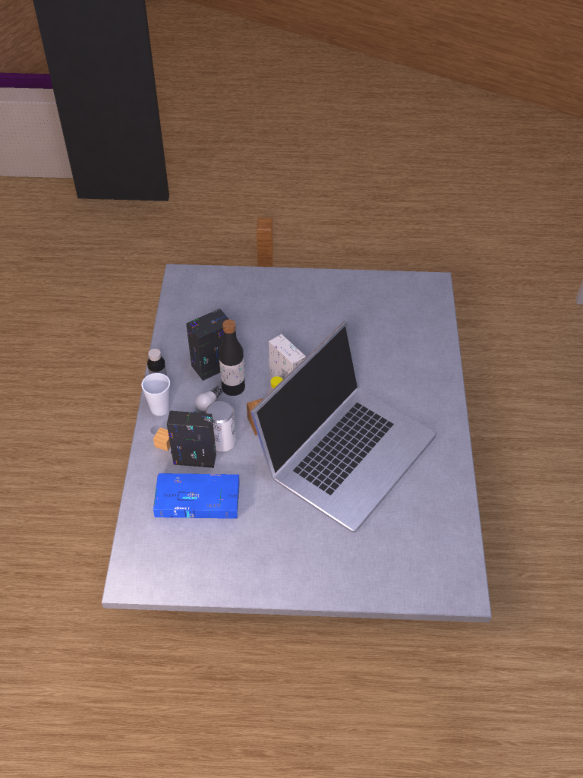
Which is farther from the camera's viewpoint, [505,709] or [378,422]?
[505,709]

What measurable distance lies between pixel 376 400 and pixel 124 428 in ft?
3.922

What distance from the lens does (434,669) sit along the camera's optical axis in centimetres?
251.2

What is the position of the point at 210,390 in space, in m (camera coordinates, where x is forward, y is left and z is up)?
(2.176, 0.203, -0.005)

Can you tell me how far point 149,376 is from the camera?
6.968 feet

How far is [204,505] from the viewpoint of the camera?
195.6 centimetres

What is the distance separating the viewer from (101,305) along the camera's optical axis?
11.326ft

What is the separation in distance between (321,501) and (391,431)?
10.49 inches

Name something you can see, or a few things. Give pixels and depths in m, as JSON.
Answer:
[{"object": "box", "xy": [196, 495], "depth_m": 1.973}, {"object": "bottle", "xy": [231, 361], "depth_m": 2.104}]

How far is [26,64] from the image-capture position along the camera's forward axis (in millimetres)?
4386

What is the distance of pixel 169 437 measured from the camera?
6.508 ft

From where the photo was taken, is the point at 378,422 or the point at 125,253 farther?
the point at 125,253

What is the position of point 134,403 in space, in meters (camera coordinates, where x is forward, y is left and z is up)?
(3.135, 0.566, -0.051)

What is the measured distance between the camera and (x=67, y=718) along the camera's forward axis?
241.6 cm

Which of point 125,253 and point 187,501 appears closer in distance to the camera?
point 187,501

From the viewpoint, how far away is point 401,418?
214.8 centimetres

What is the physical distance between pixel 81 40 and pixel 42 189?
32.31 inches

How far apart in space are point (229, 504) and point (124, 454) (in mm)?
1118
